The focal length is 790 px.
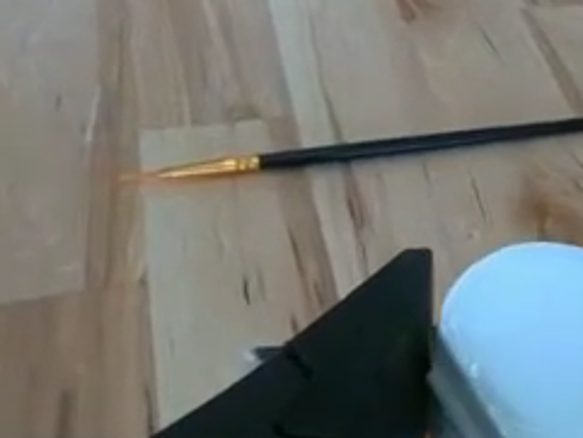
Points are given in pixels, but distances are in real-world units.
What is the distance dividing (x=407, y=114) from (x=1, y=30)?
4.92 inches

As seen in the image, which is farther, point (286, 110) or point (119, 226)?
point (286, 110)

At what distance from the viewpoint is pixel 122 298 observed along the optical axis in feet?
0.66

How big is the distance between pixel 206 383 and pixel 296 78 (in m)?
0.10

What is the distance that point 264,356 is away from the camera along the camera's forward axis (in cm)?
19.0

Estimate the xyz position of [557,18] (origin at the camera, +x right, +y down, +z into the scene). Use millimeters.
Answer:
(96, -73, 268)

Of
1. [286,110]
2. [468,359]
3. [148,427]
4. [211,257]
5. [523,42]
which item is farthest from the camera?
[523,42]

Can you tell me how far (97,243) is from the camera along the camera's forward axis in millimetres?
210

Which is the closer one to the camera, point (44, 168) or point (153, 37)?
point (44, 168)

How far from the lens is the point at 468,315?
0.09 meters

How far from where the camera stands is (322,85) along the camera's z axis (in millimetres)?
245

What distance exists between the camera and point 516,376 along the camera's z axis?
79 mm

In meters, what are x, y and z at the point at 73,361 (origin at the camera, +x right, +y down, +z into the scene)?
(-0.047, 0.031, 0.191)

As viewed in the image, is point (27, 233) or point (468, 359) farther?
point (27, 233)

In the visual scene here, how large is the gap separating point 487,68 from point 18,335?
6.12 inches

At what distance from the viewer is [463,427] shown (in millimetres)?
83

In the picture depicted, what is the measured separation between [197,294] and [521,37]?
143 millimetres

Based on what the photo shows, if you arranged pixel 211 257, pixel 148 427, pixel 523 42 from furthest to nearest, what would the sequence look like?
pixel 523 42 > pixel 211 257 > pixel 148 427

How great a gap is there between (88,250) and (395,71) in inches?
4.19

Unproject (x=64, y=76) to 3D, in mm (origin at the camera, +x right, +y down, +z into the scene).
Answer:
(-64, -42, 246)

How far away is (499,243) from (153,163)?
9.7 cm

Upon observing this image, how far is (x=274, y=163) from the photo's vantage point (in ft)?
0.73

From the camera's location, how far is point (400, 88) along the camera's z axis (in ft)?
0.80
